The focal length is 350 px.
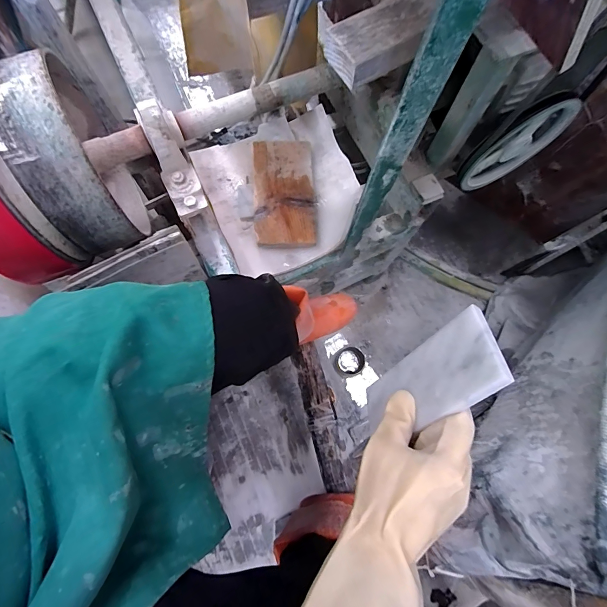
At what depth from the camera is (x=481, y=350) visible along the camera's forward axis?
0.862 feet

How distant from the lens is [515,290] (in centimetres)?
107.3

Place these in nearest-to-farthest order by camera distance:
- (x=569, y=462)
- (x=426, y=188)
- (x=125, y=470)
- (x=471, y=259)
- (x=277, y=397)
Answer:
(x=125, y=470) < (x=569, y=462) < (x=426, y=188) < (x=277, y=397) < (x=471, y=259)

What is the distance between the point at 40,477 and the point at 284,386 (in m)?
0.773

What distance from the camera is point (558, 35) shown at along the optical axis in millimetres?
360

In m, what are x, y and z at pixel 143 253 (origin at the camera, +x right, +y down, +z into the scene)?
(-0.235, -0.074, 0.512)

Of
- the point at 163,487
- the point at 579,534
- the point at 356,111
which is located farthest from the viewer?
the point at 356,111

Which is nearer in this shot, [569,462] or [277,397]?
[569,462]

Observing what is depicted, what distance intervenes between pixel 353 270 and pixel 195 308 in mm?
643

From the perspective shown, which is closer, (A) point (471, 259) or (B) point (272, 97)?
(B) point (272, 97)

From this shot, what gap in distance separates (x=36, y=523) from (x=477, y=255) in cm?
124.1

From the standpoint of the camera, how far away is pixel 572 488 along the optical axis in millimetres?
468

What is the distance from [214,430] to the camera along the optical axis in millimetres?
987

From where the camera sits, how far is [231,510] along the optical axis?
0.942 metres

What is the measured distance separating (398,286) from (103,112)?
906 mm

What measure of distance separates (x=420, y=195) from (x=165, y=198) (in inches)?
21.62

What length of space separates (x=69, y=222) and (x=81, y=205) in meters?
0.030

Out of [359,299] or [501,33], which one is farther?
[359,299]

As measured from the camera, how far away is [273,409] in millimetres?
1014

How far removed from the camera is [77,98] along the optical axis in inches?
21.50

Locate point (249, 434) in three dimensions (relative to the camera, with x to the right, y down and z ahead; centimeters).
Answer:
(-15.3, 37.2, 99.1)

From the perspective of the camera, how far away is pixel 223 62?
3.114 ft

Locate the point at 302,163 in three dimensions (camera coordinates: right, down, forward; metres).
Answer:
(-0.003, -0.294, 0.729)
